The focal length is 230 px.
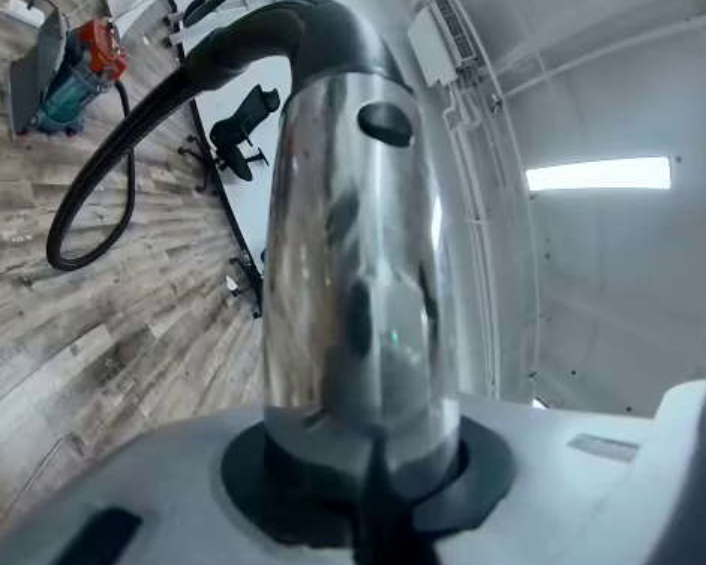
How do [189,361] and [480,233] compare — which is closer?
[189,361]

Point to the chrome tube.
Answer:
(364,267)

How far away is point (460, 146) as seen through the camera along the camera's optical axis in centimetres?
215.0

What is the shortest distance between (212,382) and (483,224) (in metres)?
2.920

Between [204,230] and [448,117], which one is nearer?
[204,230]

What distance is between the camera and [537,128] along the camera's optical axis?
1.689m

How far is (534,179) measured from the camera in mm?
1513

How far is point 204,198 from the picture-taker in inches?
73.47

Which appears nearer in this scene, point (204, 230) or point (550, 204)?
point (204, 230)

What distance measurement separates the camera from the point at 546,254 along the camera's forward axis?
2.575 meters

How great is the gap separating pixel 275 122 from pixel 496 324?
149.61 inches

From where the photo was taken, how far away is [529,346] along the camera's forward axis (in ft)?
10.301

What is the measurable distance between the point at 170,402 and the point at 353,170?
49.13 inches

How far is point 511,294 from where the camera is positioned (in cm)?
298.2

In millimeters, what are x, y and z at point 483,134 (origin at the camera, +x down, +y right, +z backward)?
(-1767, 1568, -2171)

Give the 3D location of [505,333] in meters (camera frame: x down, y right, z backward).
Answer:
(0.840, 2.438, -3.193)

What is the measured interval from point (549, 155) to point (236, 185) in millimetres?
3475

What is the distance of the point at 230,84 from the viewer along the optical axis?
188.1 cm
